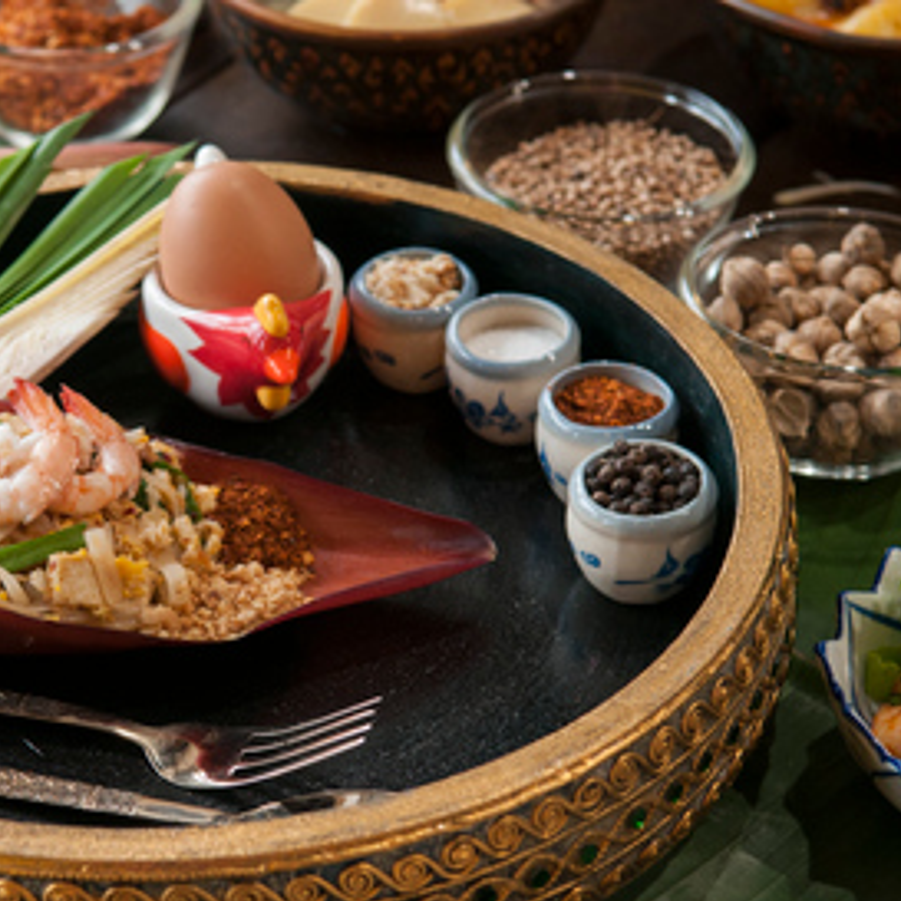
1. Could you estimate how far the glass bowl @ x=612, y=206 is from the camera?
~838 mm
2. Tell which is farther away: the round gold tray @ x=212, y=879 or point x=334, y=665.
point x=334, y=665
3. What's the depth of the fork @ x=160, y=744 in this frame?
~623 mm
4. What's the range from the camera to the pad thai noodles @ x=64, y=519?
~661 mm
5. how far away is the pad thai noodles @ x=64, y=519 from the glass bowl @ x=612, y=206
~278 mm
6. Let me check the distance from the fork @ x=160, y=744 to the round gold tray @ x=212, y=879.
~82 mm
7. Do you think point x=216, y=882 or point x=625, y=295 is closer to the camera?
point x=216, y=882
